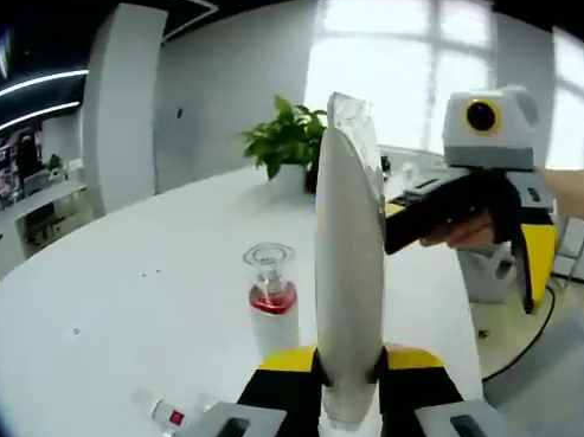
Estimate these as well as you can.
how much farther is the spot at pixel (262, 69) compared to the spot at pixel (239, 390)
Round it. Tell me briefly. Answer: Roughly 201 centimetres.
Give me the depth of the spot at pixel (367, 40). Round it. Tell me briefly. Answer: About 179 centimetres.
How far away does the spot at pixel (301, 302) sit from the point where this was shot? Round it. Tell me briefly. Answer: Around 39 centimetres.
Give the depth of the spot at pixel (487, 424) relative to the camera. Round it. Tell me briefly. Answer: 3 centimetres.
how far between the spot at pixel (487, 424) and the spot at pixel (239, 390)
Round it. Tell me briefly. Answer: Close to 27 centimetres.
